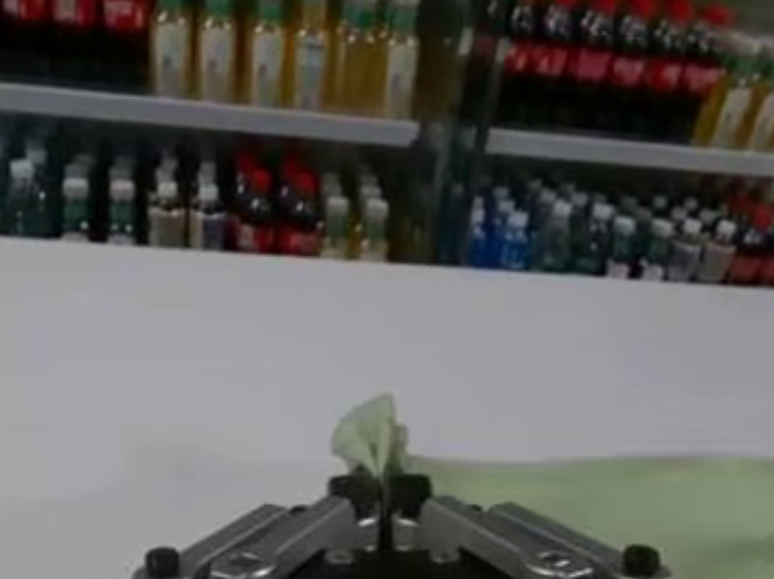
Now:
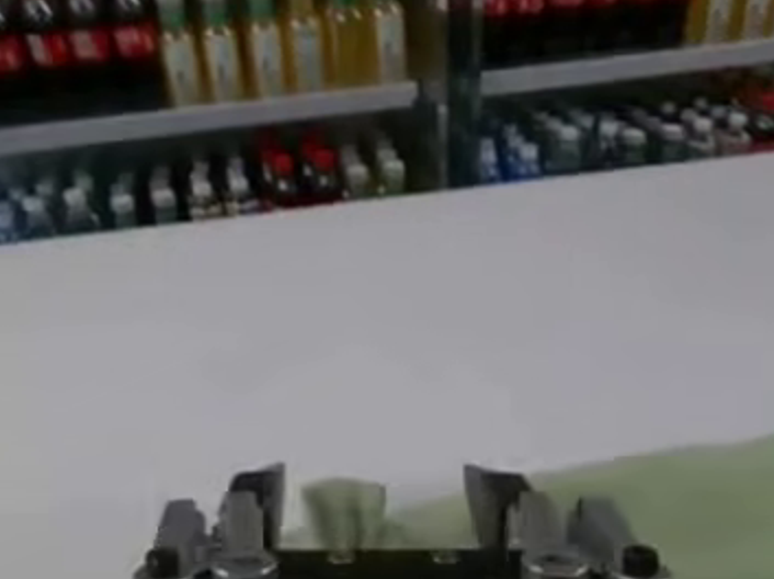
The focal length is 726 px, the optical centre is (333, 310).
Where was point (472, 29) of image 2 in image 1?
[489, 82]
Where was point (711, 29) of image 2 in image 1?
[719, 133]
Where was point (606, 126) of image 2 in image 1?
[599, 208]
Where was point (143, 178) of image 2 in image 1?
[104, 164]
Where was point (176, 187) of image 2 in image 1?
[138, 181]
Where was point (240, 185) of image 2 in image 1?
[209, 193]
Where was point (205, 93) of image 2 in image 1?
[190, 86]
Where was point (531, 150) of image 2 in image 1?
[521, 218]
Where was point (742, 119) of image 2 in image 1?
[730, 228]
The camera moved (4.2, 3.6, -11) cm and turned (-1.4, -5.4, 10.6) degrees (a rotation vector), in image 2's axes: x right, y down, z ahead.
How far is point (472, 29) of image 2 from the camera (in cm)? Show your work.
Match in image 1: (489, 82)
Lens distortion: small
With the camera's turn undone = (489, 82) rotated by (1.4, 5.4, -10.6) degrees = (515, 25)
Parallax in x = 515 - 472 = 43 px
Pixels from centre = 515 - 333 = 182 px
Depth = (focal length * move right - pixels from centre * move ahead) / parallax = (726 * 4.2 - 182 * (-11)) / 43 = (3049.2 - (-2002)) / 43 = 5051.2 / 43 = 117.5 cm
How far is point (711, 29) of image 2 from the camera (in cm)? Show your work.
Match in image 1: (719, 133)
Lens distortion: small
With the camera's turn undone = (719, 133) rotated by (1.4, 5.4, -10.6) degrees = (770, 25)
Parallax in x = 770 - 711 = 59 px
Pixels from centre = 770 - 333 = 437 px
Depth = (focal length * move right - pixels from centre * move ahead) / parallax = (726 * 4.2 - 437 * (-11)) / 59 = (3049.2 - (-4807)) / 59 = 7856.2 / 59 = 133.2 cm
